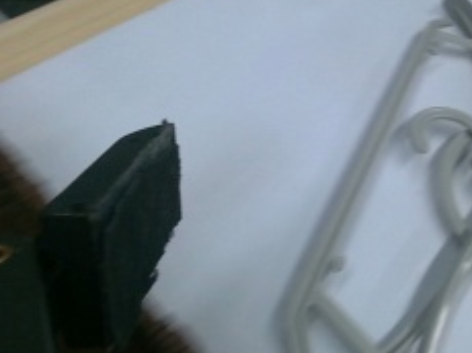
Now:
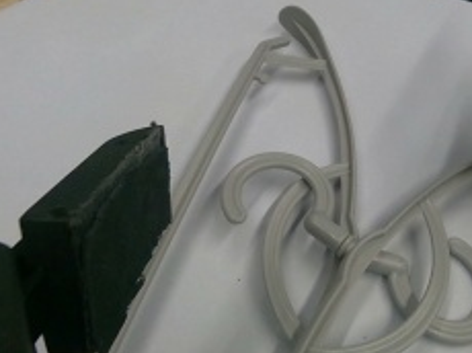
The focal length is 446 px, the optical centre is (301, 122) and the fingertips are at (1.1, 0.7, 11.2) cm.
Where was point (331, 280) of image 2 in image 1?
out of view
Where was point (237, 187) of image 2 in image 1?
[419, 128]
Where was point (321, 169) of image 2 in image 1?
out of view
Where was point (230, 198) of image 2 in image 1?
[416, 134]
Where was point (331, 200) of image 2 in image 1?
out of view
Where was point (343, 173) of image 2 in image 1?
out of view
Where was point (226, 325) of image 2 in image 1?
[411, 219]
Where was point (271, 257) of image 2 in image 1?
[444, 180]
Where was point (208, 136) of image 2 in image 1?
[395, 87]
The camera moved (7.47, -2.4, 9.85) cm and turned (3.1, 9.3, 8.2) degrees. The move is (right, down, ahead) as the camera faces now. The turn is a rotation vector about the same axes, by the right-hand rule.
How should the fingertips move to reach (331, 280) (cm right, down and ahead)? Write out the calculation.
Same point in image 1: out of view, so can't triangulate
Depth by eye: about 23.0 cm
Right of the camera = (x - centre x) * depth / focal length = (331 - 301) * 23.0 / 446 = 1.5 cm
Down from the camera = (y - centre y) * depth / focal length = (280 - 122) * 23.0 / 446 = 8.1 cm
From the fingertips = (right, down, depth) - fingertips = (1.5, 8.1, 23.0) - (1.1, 0.7, 11.2) = (0.4, 7.4, 11.8) cm
Would the fingertips close on that exact spot? no
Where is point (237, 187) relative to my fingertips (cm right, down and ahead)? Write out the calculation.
Same point in image 1: (419, 128)
Lens distortion: small
With the camera's turn undone = (419, 128) rotated by (-3.1, -9.3, -8.2) degrees = (346, 140)
Shift in x = 346 - 237 = 109 px
Pixels from centre = 346 - 301 = 45 px
Depth = (focal length * move right - pixels from centre * move ahead) / shift = (446 * 7.47 - 45 * 9.85) / 109 = (3331.62 - 443.25) / 109 = 2888.37 / 109 = 26.5 cm
Right of the camera = (x - centre x) * depth / focal length = (237 - 301) * 26.5 / 446 = -3.8 cm
Down from the camera = (y - centre y) * depth / focal length = (187 - 122) * 26.5 / 446 = 3.9 cm
From the fingertips = (right, down, depth) - fingertips = (-3.8, 3.9, 26.5) - (1.1, 0.7, 11.2) = (-4.9, 3.2, 15.3) cm
Would the fingertips close on that exact spot? no
